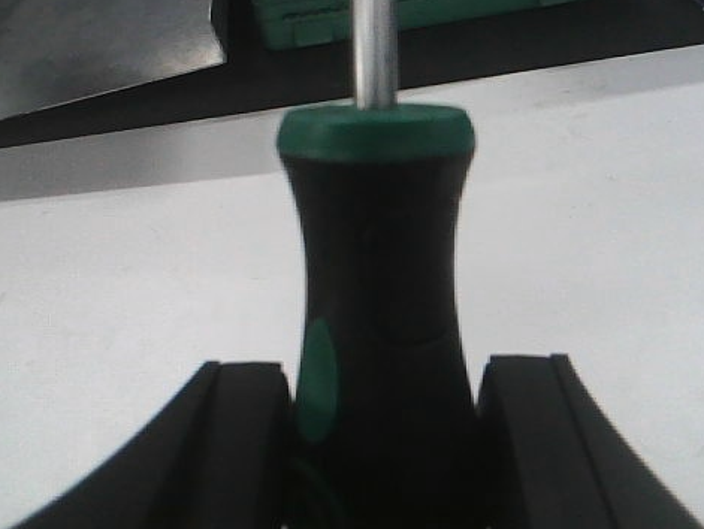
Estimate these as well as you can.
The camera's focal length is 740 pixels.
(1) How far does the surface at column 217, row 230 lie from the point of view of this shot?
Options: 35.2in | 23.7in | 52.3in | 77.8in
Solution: 23.7in
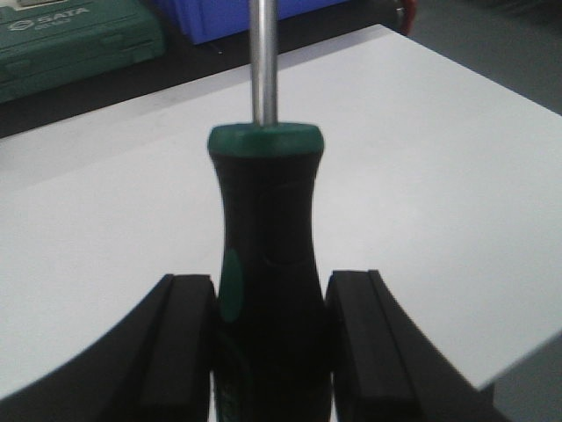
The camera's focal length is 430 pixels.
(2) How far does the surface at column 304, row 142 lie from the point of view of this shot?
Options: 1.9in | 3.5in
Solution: 3.5in
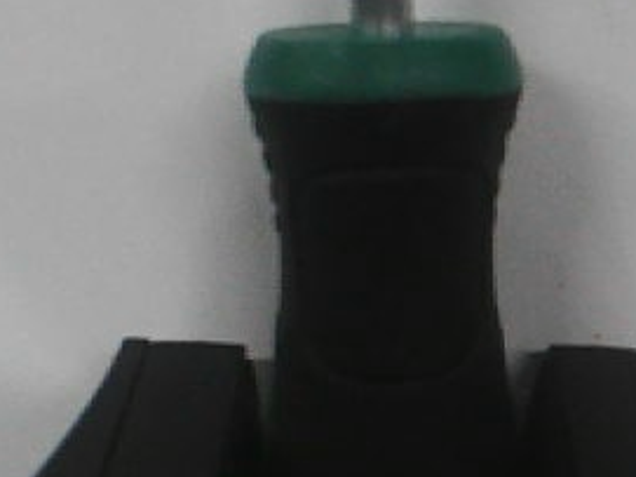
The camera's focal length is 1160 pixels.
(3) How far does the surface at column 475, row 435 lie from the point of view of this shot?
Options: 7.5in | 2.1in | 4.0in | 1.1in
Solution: 4.0in
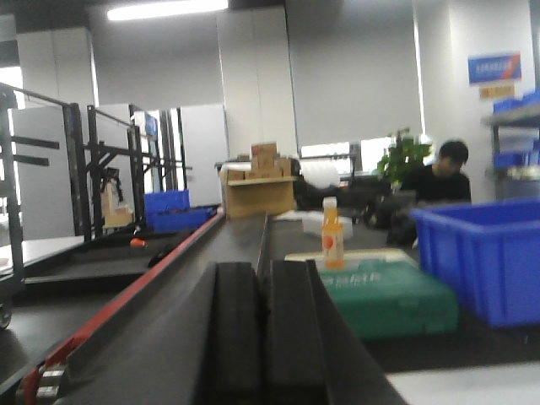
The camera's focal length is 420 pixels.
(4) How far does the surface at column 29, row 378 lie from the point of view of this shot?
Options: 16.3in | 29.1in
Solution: 29.1in
